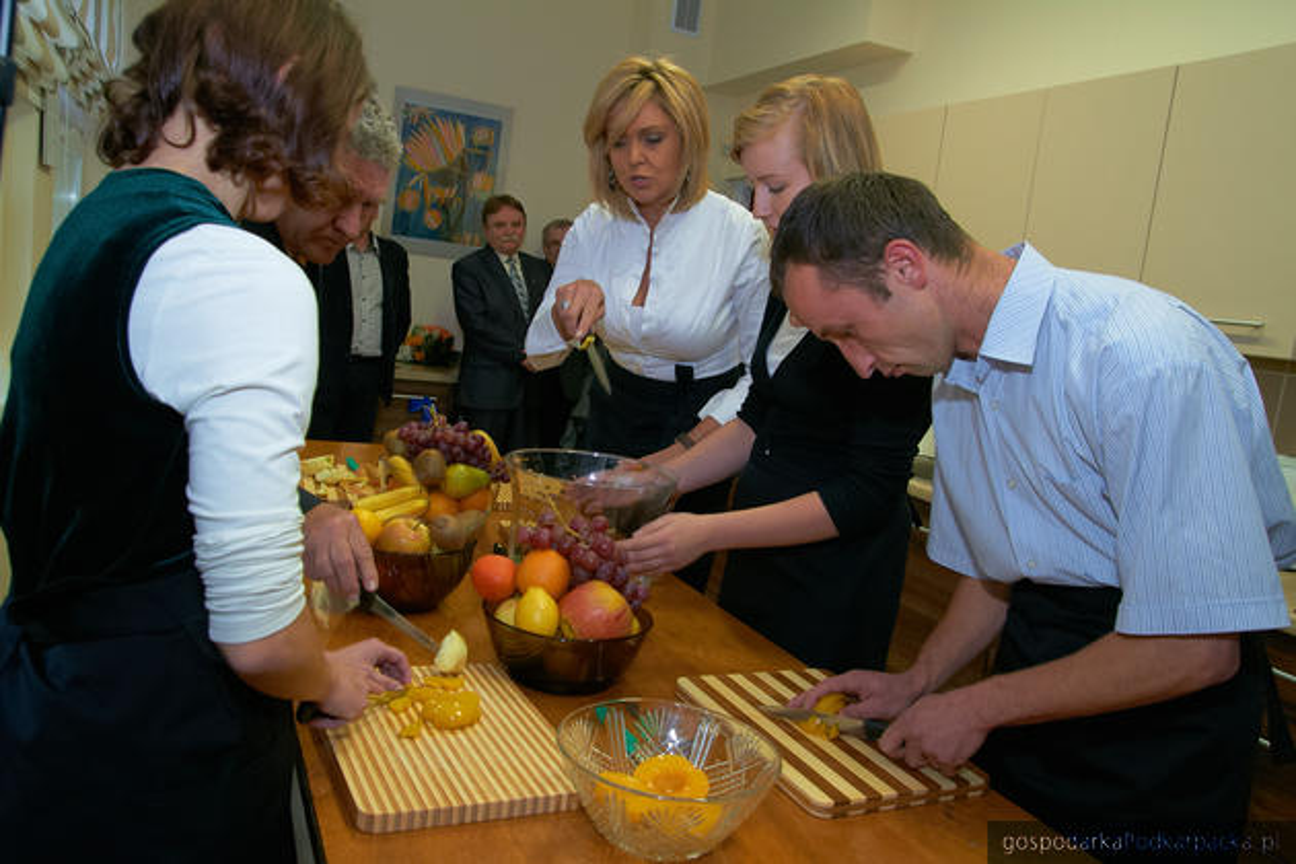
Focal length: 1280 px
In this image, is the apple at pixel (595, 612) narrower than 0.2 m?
Yes
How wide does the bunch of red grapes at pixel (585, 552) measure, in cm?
~10.5 cm
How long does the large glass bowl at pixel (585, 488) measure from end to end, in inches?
~9.5 in
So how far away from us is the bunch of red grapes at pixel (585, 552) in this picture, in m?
~1.714 m
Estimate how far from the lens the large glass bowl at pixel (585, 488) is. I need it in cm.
~187.1 cm
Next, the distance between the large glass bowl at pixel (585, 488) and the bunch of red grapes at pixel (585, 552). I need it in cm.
~17.6 cm
